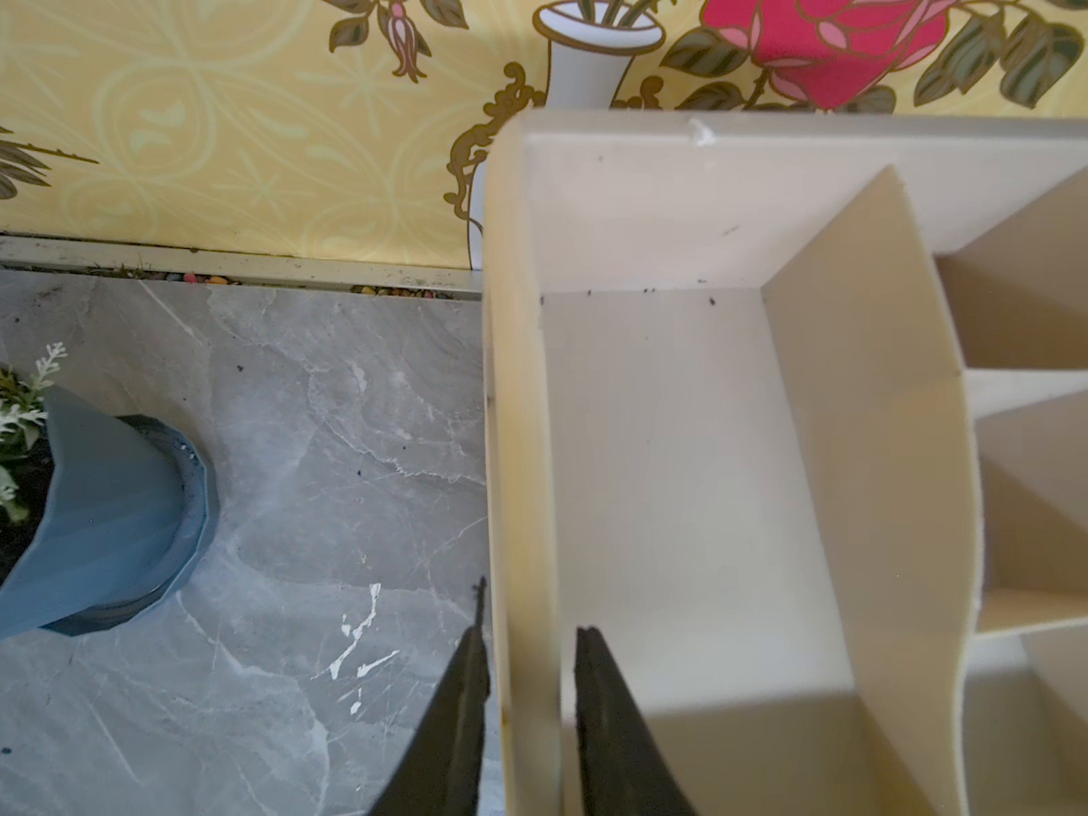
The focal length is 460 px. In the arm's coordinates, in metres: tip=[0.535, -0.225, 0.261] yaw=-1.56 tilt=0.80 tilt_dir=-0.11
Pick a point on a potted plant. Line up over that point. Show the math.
Potted plant: at (43, 511)
Spot straight below the gripper: (526, 653)
Offset right in the image ≈ -0.209 m
Offset up in the image ≈ 0.038 m
Image right, in the arm's axes = (cos(yaw), sin(yaw)) = (cos(-1.56), sin(-1.56)) = (0.011, -1.000)
Image up, in the arm's axes = (-sin(yaw), cos(yaw)) = (1.000, 0.011)
Move = offset right × image right + offset up × image up = -0.209 × (0.011, -1.000) + 0.038 × (1.000, 0.011) = (0.036, 0.209) m
Goal = tip + move = (0.535, -0.225) + (0.036, 0.209) = (0.571, -0.016) m
Length of the move = √(0.036² + 0.209²) = 0.212 m
Lined up already (within 0.02 m)? 0.212 ≥ 0.02, so no
